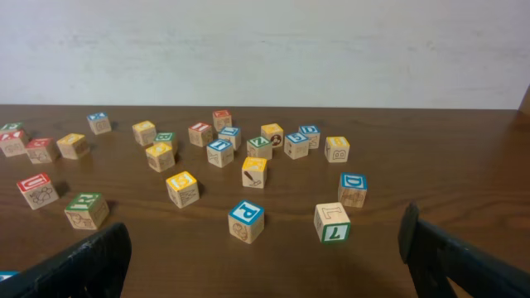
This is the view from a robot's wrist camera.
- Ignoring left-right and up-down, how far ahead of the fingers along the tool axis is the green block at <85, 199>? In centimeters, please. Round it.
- Approx. 19 centimeters.
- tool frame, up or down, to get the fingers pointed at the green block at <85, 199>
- For pointing at the green block at <85, 199>, the required vertical shift in the tool frame is down.
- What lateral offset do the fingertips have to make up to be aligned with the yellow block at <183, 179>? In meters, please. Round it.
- For the yellow block at <183, 179>: 0.10 meters to the left.
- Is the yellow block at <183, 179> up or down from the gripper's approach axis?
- In the tool frame, the vertical direction toward the yellow block at <183, 179> is down.
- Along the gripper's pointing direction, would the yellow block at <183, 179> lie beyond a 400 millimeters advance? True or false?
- false
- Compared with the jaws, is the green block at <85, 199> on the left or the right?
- Left, I think.
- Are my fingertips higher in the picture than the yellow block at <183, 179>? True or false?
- False.
